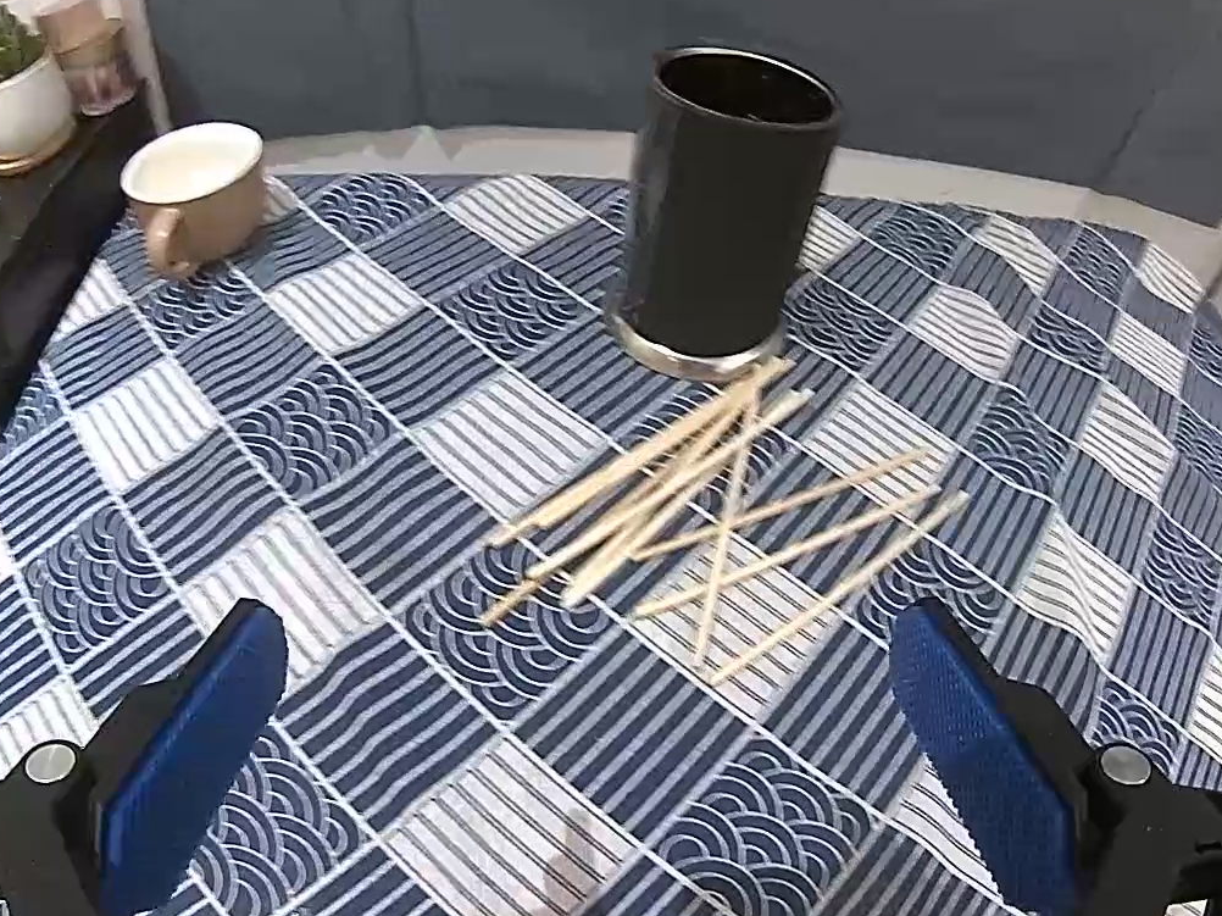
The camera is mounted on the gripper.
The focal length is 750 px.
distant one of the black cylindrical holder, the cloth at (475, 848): The black cylindrical holder.
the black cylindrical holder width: 9.4 cm.
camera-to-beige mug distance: 43.3 cm.
